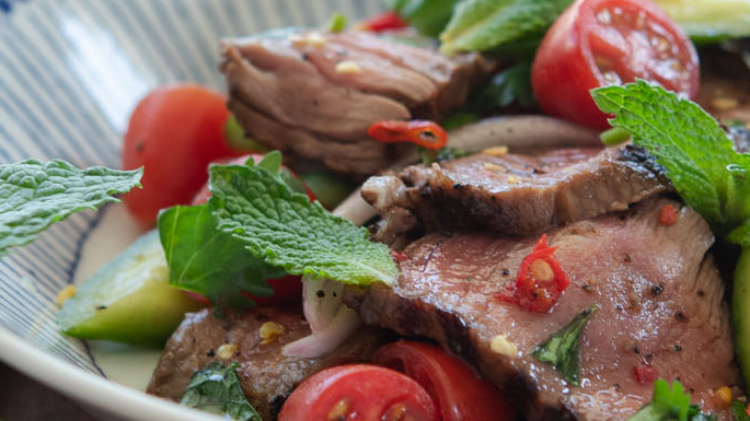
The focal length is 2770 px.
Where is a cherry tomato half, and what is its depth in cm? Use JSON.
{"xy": [610, 53], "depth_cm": 50.1}
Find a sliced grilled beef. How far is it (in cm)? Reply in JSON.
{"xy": [614, 340], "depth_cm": 45.9}
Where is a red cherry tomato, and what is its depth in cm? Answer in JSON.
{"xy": [361, 408], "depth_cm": 44.7}
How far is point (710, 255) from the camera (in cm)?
47.9
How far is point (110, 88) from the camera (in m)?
0.569
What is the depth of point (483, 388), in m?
0.460
